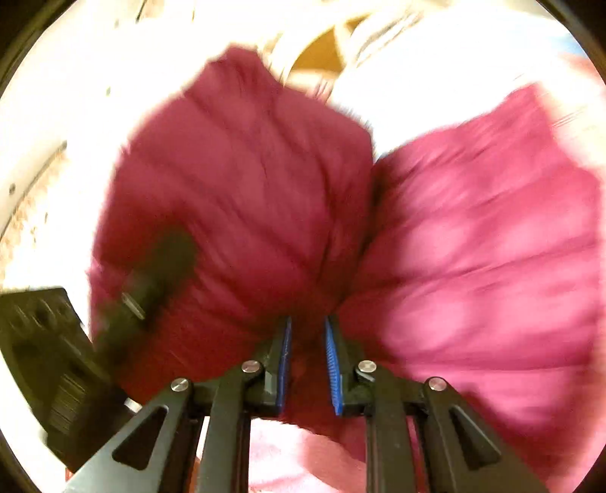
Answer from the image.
Input: camera to the surface at x=125, y=239 distance pls
[mm] Number only.
Output: 80
Input: The surface at x=400, y=412 vs the surface at x=409, y=80, which is nearer the lens?
Output: surface at x=400, y=412
Input: Let me know the depth of the surface at x=402, y=114. [mm] Number only.
Output: 310
